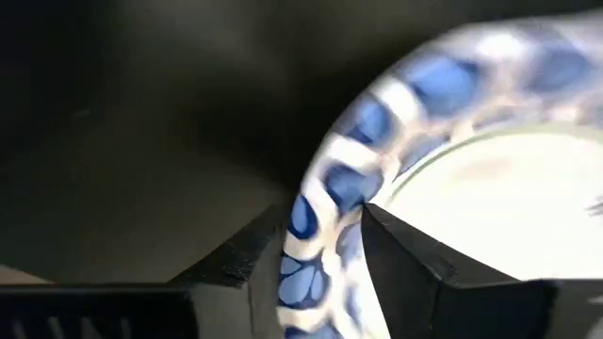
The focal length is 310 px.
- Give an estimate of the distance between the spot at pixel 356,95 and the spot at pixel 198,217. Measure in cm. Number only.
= 8.2
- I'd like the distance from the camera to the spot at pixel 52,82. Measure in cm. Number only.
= 10.8
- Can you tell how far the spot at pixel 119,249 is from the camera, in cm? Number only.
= 13.7
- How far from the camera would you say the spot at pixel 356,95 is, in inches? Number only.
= 4.3
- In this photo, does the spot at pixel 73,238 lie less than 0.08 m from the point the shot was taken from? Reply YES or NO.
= NO
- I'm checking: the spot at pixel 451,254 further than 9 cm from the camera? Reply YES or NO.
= NO
